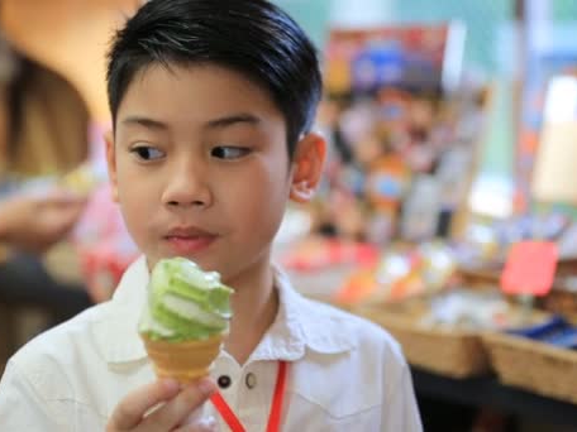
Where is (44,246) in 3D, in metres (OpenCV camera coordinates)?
(-0.68, 0.09, 2.76)

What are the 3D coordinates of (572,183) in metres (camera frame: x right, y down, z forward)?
(0.89, -0.10, 3.07)

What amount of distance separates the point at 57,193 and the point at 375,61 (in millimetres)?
1310

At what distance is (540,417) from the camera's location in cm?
206

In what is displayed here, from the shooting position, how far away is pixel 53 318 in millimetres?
4348

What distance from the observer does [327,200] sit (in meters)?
3.60

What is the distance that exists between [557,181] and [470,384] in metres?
1.09

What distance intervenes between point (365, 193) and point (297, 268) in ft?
1.79

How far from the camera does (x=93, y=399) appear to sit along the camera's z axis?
1399mm

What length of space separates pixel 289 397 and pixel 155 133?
17.2 inches

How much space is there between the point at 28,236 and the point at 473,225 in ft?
4.73

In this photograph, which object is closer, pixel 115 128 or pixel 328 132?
pixel 115 128

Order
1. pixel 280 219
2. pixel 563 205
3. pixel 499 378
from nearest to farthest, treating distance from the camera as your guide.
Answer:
pixel 280 219 < pixel 499 378 < pixel 563 205

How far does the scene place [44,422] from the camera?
1375 millimetres

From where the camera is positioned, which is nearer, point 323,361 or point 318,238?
point 323,361

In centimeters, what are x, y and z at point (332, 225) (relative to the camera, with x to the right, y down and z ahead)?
(16, 3, 359)

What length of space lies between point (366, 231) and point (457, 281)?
0.78 metres

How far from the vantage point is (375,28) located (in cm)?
357

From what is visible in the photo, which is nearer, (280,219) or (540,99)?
(280,219)

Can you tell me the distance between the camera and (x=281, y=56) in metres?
1.41

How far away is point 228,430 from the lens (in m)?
1.38

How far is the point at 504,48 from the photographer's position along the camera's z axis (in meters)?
3.53

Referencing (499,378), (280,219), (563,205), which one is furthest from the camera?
(563,205)
